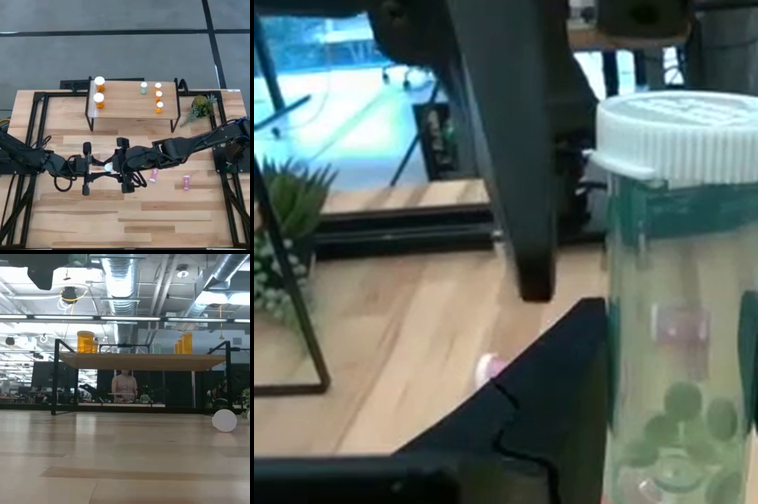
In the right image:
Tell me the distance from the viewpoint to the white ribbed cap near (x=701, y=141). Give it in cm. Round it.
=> approx. 7 cm
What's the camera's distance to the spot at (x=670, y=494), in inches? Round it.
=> approx. 4 in
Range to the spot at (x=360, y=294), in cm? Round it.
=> approx. 63 cm
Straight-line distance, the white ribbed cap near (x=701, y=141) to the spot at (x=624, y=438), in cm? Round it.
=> approx. 5 cm
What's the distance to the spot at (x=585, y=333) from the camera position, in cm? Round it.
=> approx. 9 cm
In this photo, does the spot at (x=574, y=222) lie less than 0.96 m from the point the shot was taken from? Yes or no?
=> yes
